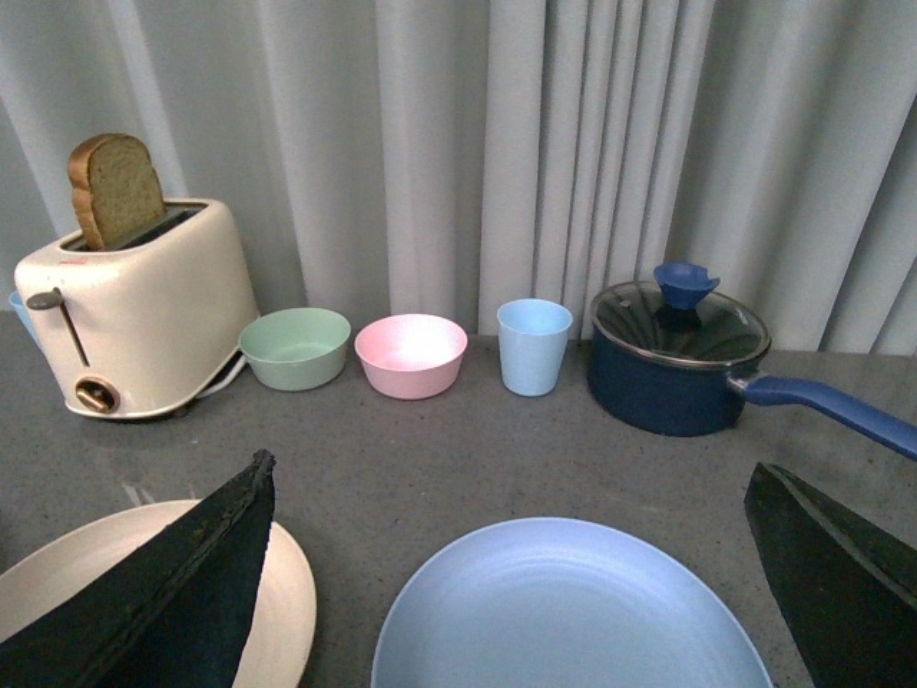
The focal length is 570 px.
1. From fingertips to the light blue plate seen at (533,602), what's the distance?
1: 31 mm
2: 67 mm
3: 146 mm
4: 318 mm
4
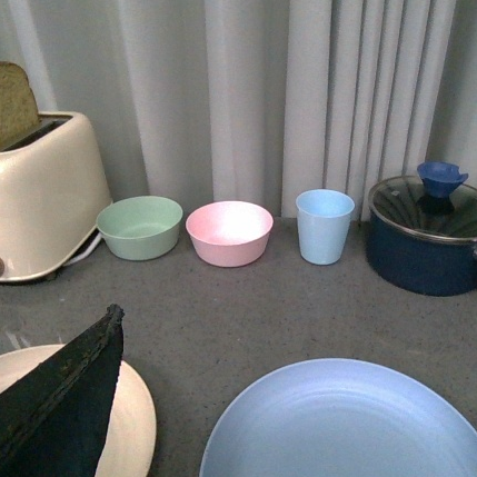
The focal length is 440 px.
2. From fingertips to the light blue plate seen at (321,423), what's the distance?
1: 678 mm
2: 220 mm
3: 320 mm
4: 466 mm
3
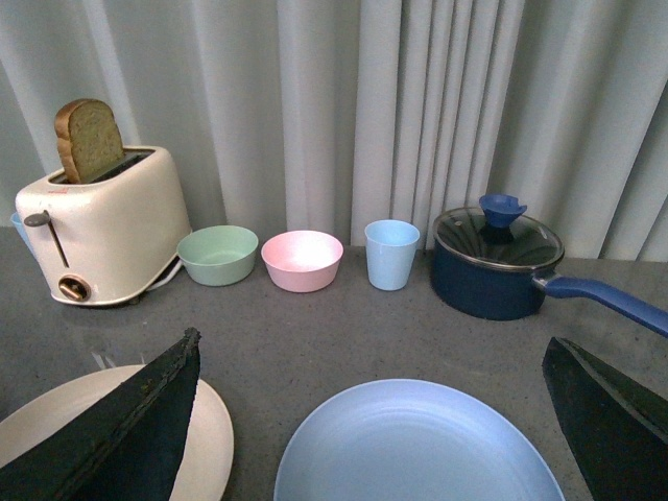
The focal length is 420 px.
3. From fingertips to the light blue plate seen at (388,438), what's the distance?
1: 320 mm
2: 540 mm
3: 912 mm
1
